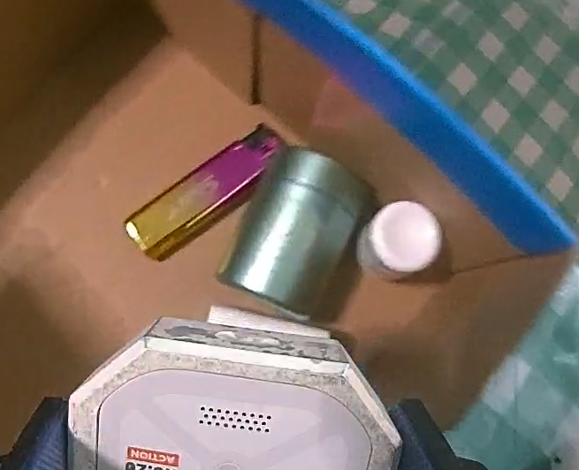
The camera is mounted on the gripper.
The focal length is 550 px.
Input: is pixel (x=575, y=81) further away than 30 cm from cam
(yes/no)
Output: yes
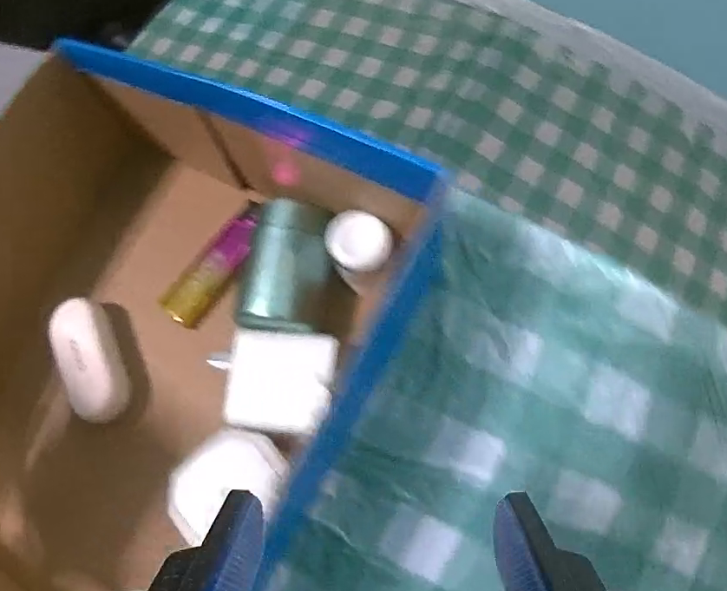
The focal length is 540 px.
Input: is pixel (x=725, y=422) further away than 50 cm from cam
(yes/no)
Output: no
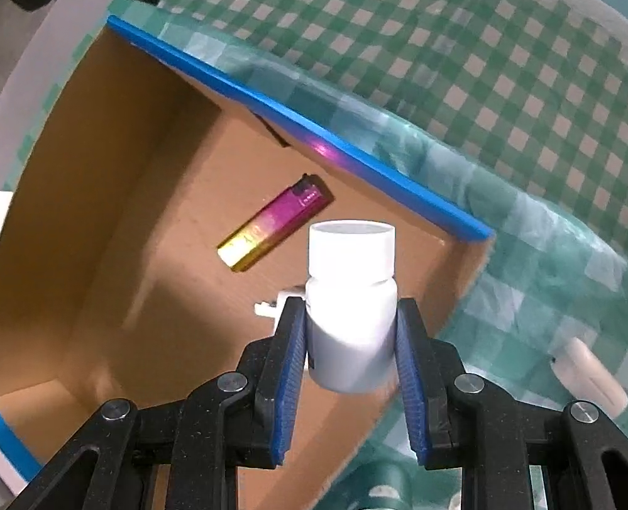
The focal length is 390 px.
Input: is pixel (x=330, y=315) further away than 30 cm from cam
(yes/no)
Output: no
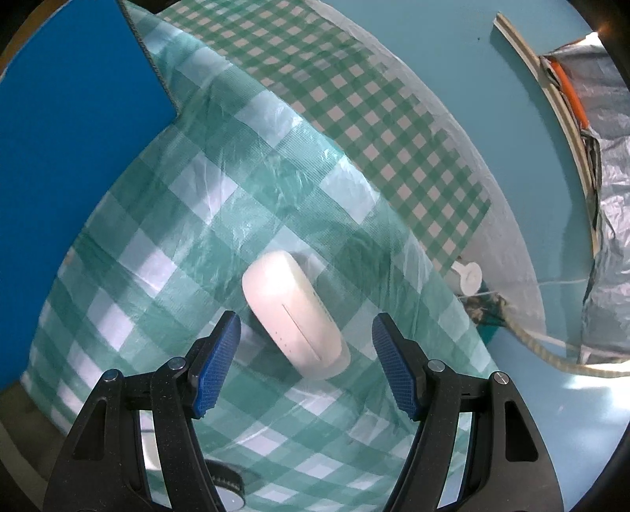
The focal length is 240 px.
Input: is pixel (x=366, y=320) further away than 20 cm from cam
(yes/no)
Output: no
